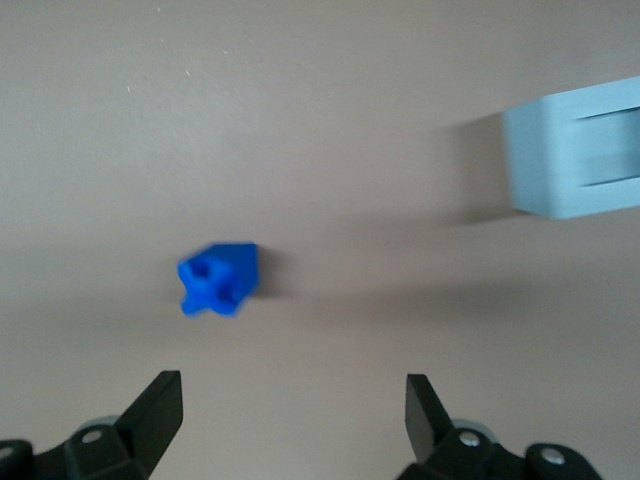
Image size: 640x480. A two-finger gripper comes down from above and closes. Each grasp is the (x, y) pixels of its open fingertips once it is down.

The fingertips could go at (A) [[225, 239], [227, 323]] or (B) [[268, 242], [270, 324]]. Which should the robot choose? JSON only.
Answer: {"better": "A", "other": "misses"}

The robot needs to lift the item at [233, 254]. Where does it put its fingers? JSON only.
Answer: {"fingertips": [[204, 246], [223, 317]]}

